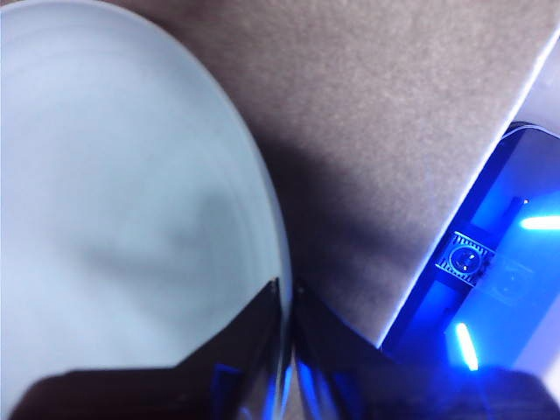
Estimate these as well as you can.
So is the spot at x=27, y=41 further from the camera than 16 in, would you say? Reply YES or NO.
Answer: NO
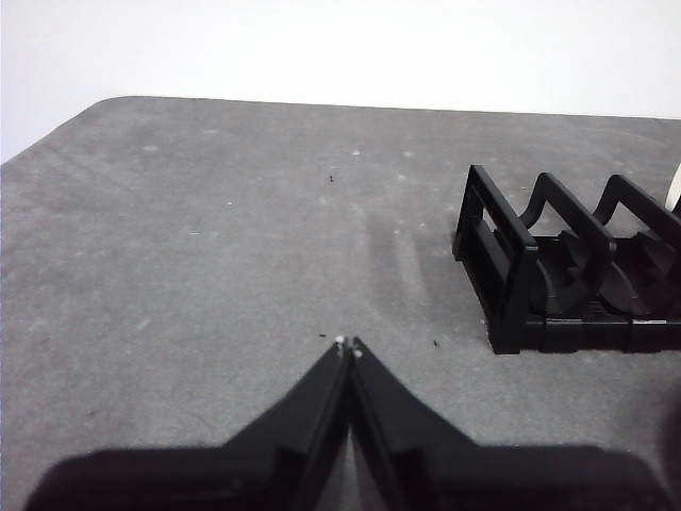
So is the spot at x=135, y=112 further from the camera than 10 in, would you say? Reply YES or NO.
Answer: YES
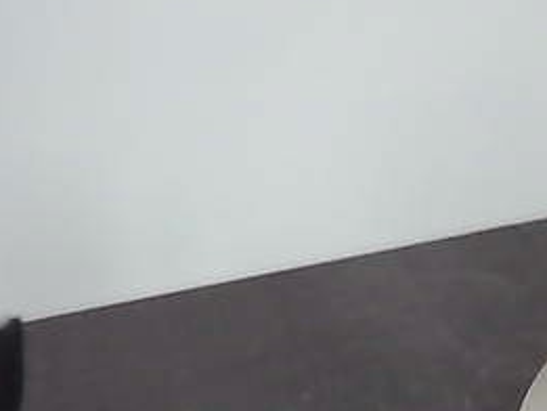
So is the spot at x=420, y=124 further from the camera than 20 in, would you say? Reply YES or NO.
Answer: YES
